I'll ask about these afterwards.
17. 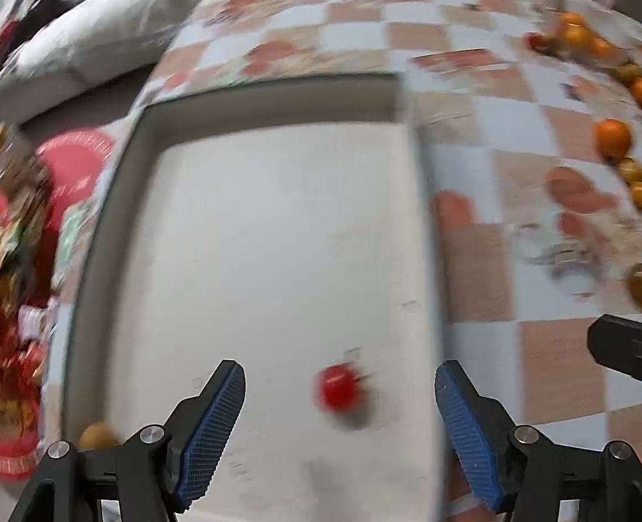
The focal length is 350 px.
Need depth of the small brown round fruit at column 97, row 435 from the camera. About 6.1 in
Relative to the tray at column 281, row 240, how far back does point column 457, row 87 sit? About 1.7 in
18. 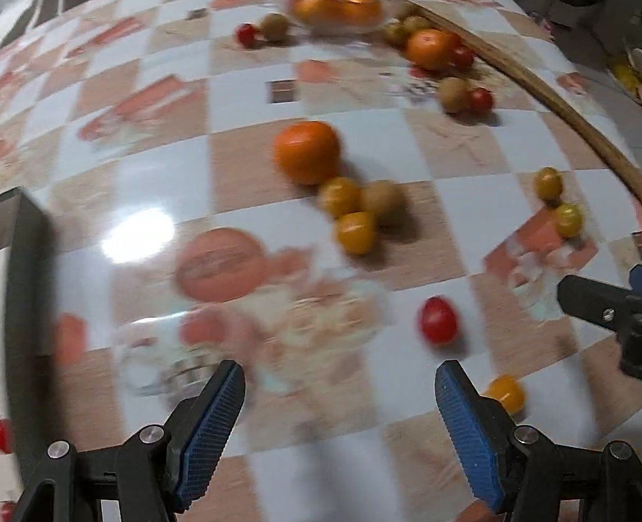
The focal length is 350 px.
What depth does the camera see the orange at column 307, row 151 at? About 6.7 in
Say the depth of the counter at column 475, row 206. About 7.7 in
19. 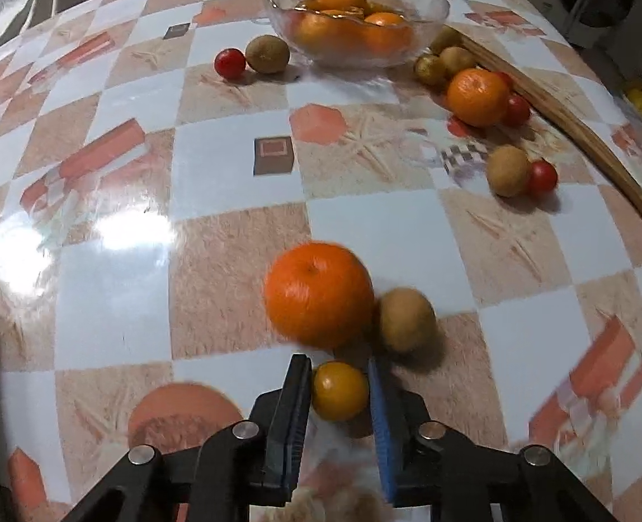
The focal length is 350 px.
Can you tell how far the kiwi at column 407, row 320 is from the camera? About 4.6 in
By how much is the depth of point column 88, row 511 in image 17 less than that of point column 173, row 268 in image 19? 3.5 in
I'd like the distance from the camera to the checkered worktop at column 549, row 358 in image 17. About 6.4 in
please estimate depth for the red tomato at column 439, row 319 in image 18 About 5.9 in
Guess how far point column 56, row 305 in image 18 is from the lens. About 6.5 in
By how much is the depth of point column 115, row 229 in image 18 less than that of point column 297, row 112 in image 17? 2.7 in
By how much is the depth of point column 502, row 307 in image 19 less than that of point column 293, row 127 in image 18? 1.4 in
